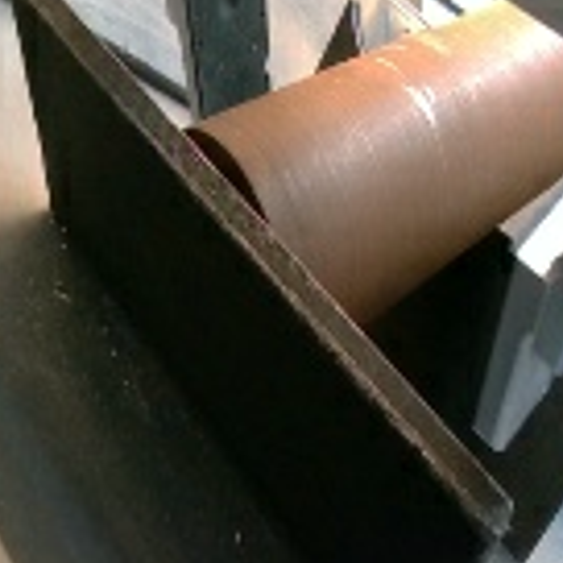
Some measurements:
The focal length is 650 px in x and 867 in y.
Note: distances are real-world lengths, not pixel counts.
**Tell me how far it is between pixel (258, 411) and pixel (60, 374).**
That's roughly 35 mm.

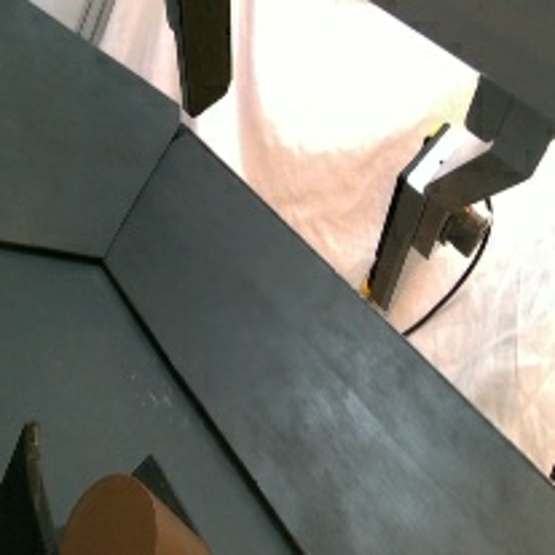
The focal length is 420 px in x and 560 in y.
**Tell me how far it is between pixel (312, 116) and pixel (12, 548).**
That's roughly 565 mm.

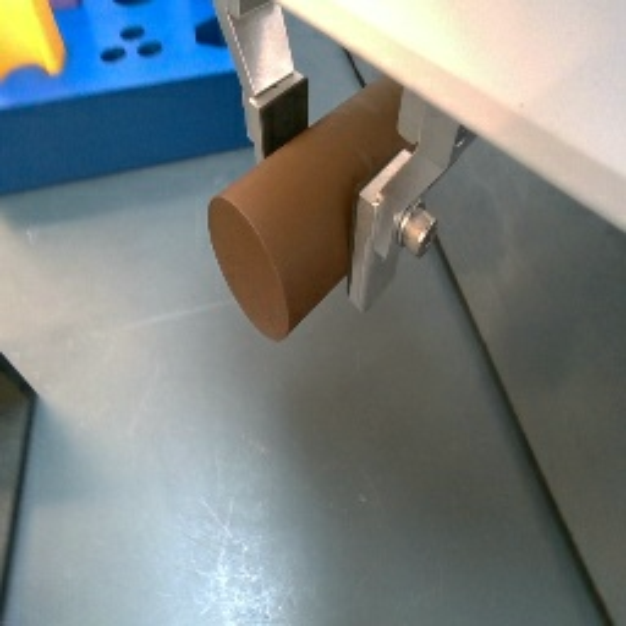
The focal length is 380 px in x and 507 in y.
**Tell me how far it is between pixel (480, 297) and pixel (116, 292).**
That's roughly 224 mm.

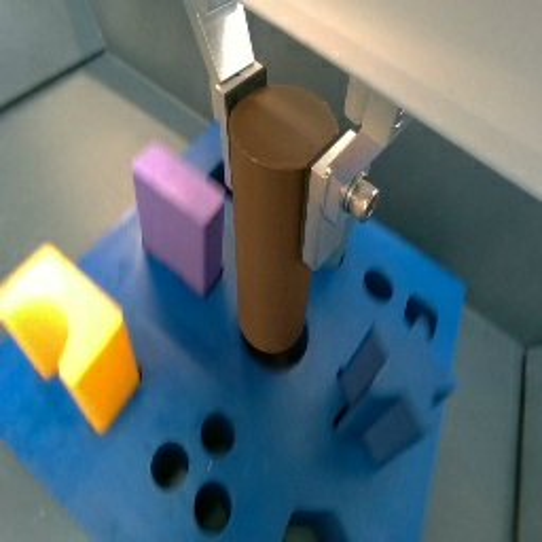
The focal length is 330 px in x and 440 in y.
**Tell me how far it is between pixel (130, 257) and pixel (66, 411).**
That's roughly 79 mm.

